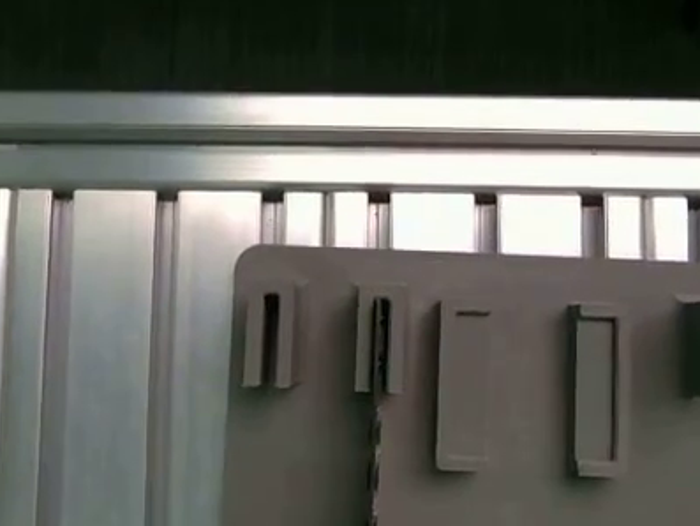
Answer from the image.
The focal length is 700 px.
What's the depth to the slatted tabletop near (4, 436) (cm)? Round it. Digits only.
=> 25
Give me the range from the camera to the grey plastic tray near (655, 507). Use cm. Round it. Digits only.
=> 24
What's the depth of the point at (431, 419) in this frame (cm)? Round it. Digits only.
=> 25
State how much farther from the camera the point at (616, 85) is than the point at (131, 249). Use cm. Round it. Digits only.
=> 85
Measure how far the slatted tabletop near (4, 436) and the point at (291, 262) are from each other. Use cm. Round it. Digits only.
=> 12
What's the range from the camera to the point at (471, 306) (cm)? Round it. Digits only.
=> 24
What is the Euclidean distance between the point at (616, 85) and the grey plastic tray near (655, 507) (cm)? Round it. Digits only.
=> 99
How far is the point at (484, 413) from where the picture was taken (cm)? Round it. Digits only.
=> 24
